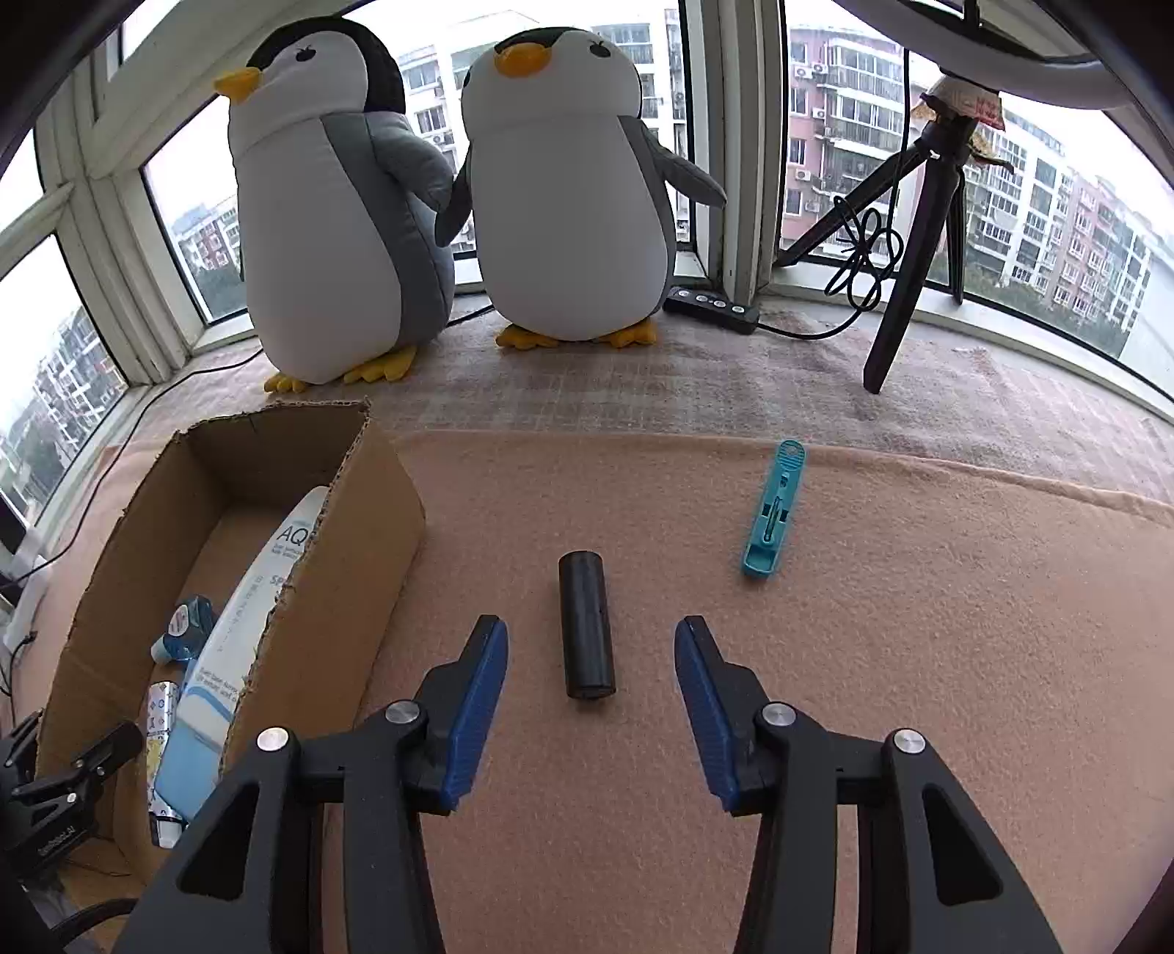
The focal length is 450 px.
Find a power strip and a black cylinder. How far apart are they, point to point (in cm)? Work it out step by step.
Power strip: pixel (710, 301), depth ≈ 28.9 cm
Black cylinder: pixel (585, 635), depth ≈ 14.6 cm
Gap in the image plane ≈ 20.8 cm
Depth gap = 28.9 - 14.6 = 14.3 cm
Straight-line distance = √(gap in the image plane² + depth gap²) = √(20.8² + 14.3²) = 25.2 cm
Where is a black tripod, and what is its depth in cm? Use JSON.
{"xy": [918, 221], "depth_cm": 17.0}
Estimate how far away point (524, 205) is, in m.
0.209
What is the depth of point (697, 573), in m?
0.172
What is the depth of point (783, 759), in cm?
6.5
